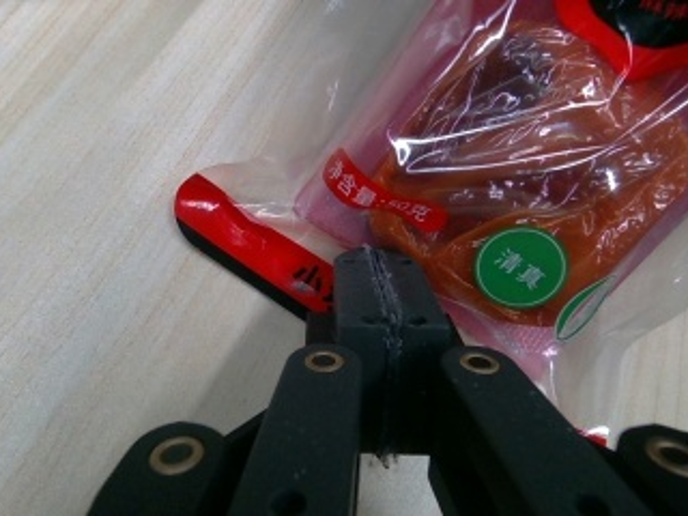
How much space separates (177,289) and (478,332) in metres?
0.067

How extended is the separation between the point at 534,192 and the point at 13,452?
0.113m

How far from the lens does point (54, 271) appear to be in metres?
0.102

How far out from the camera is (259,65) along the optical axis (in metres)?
0.129

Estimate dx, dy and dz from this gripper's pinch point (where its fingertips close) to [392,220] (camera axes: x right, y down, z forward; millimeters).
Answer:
(3, -15, -21)

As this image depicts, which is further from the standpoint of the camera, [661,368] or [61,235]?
[661,368]

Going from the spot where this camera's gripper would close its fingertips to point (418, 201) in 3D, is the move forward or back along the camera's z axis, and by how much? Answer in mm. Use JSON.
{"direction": "back", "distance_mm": 23}

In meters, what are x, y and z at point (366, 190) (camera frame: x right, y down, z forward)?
(0.004, -0.013, 0.092)

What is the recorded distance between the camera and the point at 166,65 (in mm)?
123

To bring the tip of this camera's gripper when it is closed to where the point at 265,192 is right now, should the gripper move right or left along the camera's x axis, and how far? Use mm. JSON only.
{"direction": "left", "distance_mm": 27}

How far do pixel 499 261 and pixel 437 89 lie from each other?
0.037 metres

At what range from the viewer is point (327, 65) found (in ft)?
0.440

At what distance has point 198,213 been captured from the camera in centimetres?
11.1

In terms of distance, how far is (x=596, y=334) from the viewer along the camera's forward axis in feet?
0.413

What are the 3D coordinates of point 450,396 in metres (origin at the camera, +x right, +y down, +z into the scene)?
(0.014, 0.019, 0.064)

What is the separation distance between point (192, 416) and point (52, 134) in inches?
2.98

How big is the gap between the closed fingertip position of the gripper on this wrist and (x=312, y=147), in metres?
0.042

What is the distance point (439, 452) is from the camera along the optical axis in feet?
0.226

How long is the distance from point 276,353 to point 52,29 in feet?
0.336

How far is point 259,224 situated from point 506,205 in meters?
0.057

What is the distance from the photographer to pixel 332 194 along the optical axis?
0.100 m

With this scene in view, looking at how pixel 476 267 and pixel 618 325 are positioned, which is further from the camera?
pixel 618 325

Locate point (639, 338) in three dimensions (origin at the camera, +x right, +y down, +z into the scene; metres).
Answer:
(0.081, 0.022, 0.130)

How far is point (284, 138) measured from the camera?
124 millimetres
